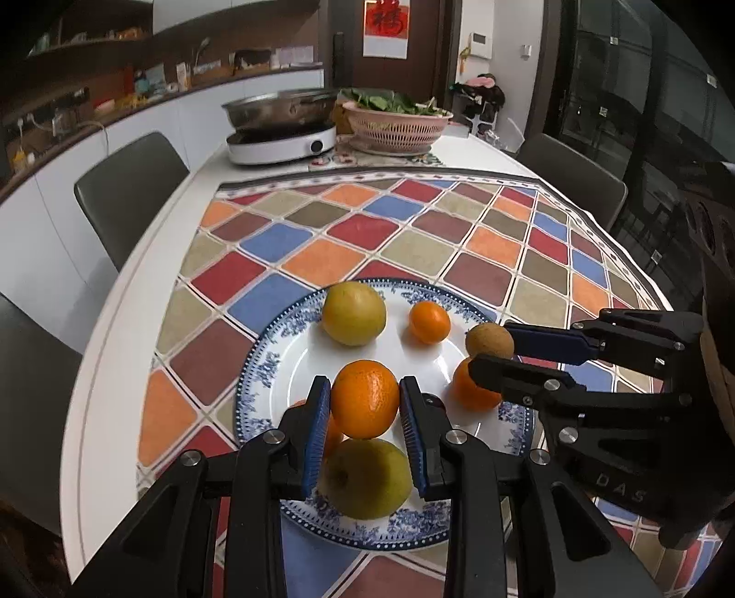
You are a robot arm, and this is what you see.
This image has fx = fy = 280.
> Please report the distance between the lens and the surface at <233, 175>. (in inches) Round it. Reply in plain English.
The depth of the surface at <233, 175> is 19in.
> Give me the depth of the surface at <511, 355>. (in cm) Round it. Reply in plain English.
The distance between the lens and the surface at <511, 355> is 13cm.
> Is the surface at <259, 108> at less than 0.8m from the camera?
Yes.
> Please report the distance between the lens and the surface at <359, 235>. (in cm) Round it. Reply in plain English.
From the lens, the surface at <359, 235> is about 32cm away.
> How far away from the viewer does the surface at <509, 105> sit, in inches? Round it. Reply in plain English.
The surface at <509, 105> appears at a camera distance of 53in.
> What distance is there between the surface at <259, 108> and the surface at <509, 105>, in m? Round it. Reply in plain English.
As the crow flies, the surface at <259, 108> to the surface at <509, 105> is 1.81m.
